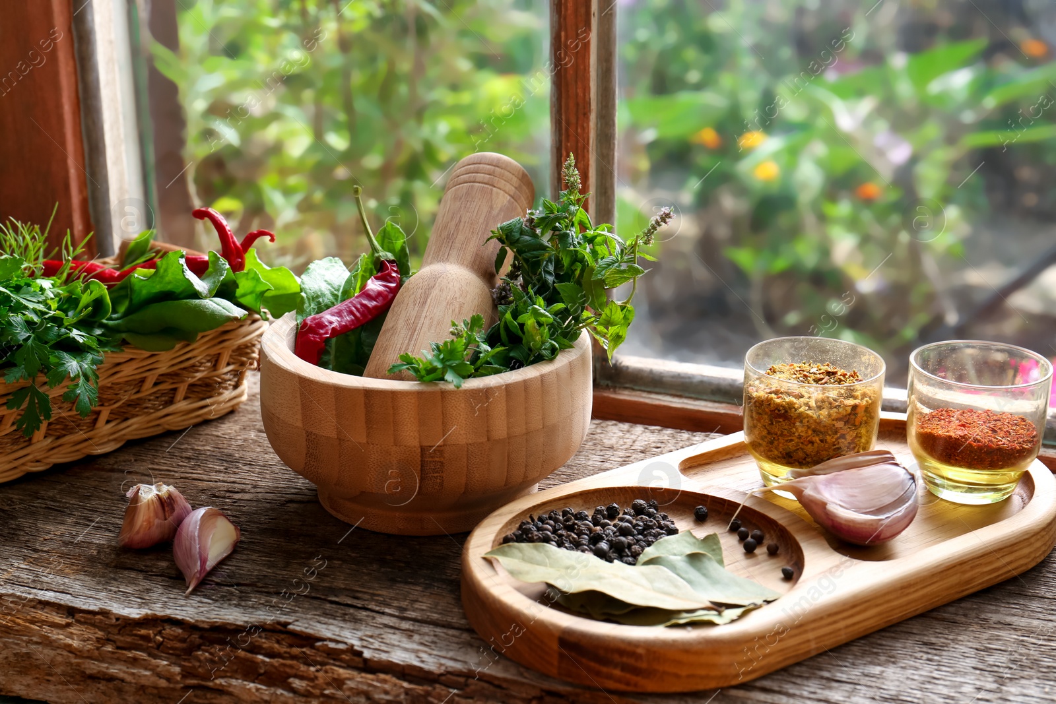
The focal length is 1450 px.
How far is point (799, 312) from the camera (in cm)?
81.2
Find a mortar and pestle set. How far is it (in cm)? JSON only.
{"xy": [432, 422], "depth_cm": 51.5}
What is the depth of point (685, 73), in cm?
75.9
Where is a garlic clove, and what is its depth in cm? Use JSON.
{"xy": [858, 499], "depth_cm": 52.9}
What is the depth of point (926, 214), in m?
0.77
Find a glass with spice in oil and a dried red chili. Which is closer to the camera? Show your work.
Glass with spice in oil: at (975, 416), depth ~ 54.7 cm
Dried red chili: at (191, 260), depth ~ 64.8 cm
Comparison: 54.7 < 64.8
Closer: glass with spice in oil
